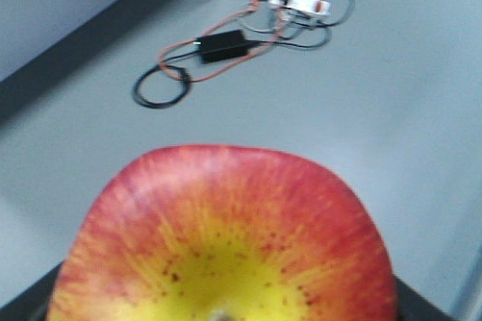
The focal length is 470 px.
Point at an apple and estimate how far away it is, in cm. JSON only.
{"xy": [226, 287], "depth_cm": 8.4}
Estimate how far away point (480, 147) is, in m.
1.454
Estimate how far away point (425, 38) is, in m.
1.735
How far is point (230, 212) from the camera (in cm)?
8.6
